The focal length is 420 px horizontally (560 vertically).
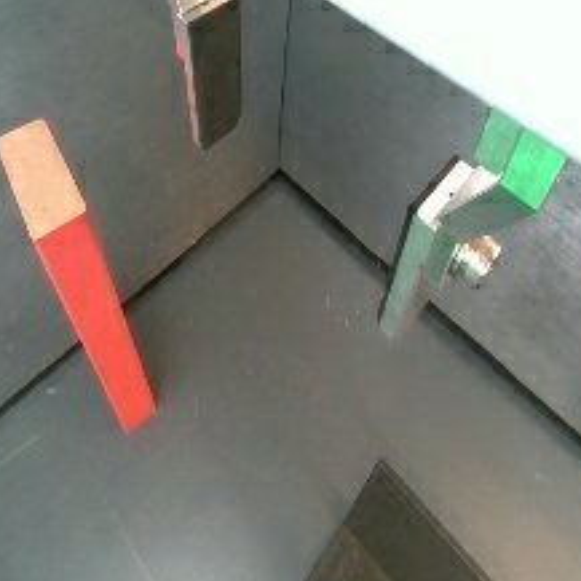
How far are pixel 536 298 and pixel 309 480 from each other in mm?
189

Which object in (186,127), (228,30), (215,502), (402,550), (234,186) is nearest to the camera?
(228,30)

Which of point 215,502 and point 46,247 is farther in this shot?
point 215,502

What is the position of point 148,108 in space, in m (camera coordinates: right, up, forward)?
(-0.116, 0.112, 0.337)

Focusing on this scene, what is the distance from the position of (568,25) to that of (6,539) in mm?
326

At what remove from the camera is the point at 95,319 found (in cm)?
21.5

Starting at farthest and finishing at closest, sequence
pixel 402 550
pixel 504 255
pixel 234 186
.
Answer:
pixel 234 186 → pixel 504 255 → pixel 402 550

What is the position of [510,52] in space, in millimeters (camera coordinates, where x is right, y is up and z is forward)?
(34, 28, 67)

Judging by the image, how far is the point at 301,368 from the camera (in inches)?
12.59

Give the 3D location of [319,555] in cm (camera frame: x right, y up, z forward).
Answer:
(1.8, -12.3, 26.0)

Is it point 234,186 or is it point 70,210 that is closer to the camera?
point 70,210

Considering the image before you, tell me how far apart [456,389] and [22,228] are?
1.078 ft

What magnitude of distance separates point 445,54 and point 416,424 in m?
0.259

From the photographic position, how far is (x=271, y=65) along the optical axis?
0.399 meters

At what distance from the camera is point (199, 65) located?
15.3 cm

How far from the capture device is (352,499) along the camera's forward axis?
10.89 inches

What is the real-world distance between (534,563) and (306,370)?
0.170m

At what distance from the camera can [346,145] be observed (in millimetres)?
378

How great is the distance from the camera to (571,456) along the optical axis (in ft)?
0.977

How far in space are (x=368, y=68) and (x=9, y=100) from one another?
0.279m

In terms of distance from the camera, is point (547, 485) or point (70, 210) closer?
point (70, 210)

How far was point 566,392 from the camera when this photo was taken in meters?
0.298

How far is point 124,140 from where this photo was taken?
12.85 inches
